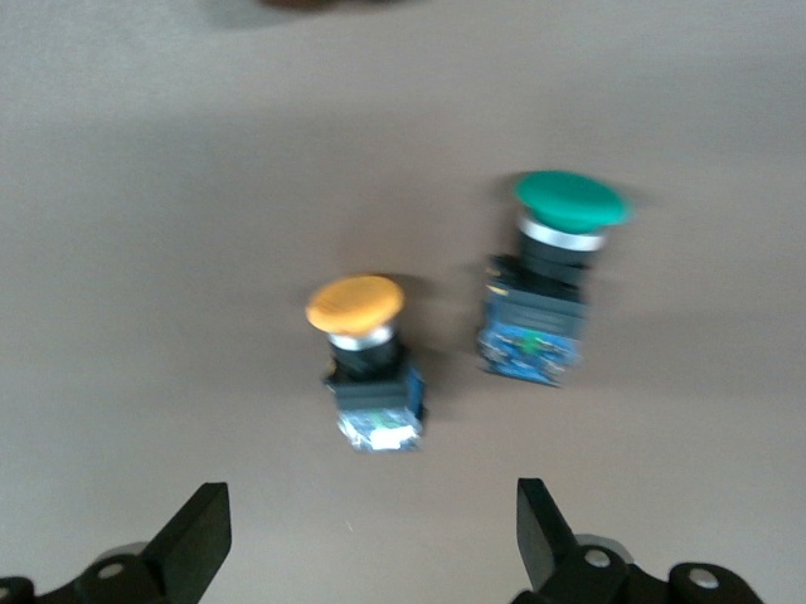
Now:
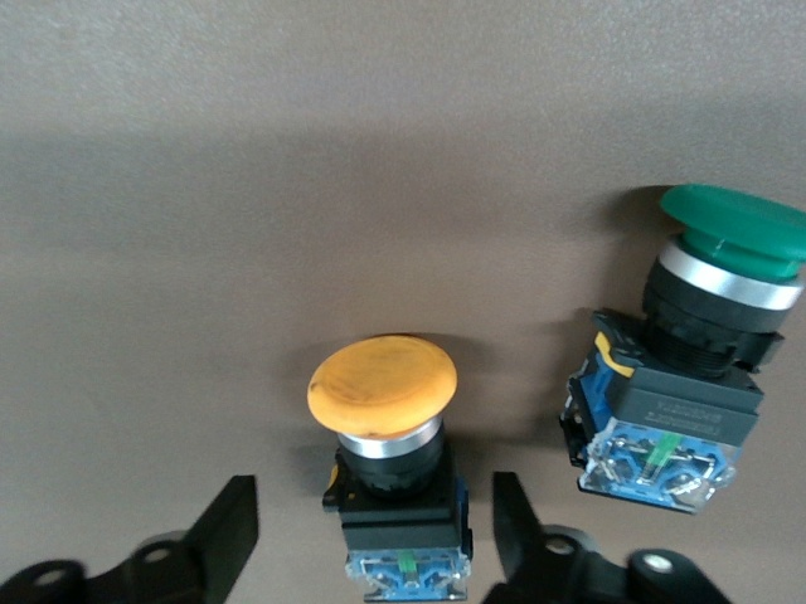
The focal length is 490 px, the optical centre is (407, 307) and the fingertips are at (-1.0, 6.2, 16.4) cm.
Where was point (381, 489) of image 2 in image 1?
[357, 372]
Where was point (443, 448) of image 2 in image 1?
[398, 348]
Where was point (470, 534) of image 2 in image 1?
[424, 410]
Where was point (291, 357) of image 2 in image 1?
[301, 292]
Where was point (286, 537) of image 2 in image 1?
[304, 419]
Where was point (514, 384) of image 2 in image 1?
[447, 307]
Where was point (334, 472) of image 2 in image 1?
[331, 366]
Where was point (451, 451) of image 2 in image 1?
[404, 350]
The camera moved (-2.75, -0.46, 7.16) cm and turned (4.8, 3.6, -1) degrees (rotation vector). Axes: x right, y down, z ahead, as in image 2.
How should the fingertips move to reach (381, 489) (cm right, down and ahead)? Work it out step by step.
In image 1: (357, 372)
Lens distortion: small
Corrected for the turn = (357, 372) rotated by (-4.8, -3.6, 1) degrees = (323, 414)
Disparity in y = 414 - 489 = -75 px
Pixels from centre = 414 - 307 = 107 px
Depth = (focal length * move down - pixels from centre * move ahead) / disparity = (490 * (-0.46) - 107 * 7.16) / (-75) = (-225.4 - 766.12) / (-75) = -991.52 / (-75) = 13.2 cm
Right of the camera = (x - centre x) * depth / focal length = (381 - 407) * 13.2 / 490 = -0.7 cm
Down from the camera = (y - centre y) * depth / focal length = (489 - 307) * 13.2 / 490 = 4.9 cm
Offset = (right, down, depth) - fingertips = (-0.7, 4.9, 13.2) - (-1.0, 6.2, 16.4) = (0.3, -1.3, -3.2) cm
Would the fingertips close on that exact spot? maybe
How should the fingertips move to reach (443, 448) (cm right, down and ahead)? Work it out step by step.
In image 1: (398, 348)
Lens distortion: small
Corrected for the turn = (398, 348) rotated by (-4.8, -3.6, 1) degrees = (366, 390)
Disparity in x = 366 - 443 = -77 px
Pixels from centre = 366 - 407 = -41 px
Depth = (focal length * move right - pixels from centre * move ahead) / disparity = (490 * (-2.75) - (-41) * 7.16) / (-77) = (-1347.5 - (-293.56)) / (-77) = -1053.94 / (-77) = 13.7 cm
Right of the camera = (x - centre x) * depth / focal length = (443 - 407) * 13.7 / 490 = 1.0 cm
Down from the camera = (y - centre y) * depth / focal length = (448 - 307) * 13.7 / 490 = 3.9 cm
Offset = (right, down, depth) - fingertips = (1.0, 3.9, 13.7) - (-1.0, 6.2, 16.4) = (2.0, -2.3, -2.7) cm
Would the fingertips close on that exact spot? no
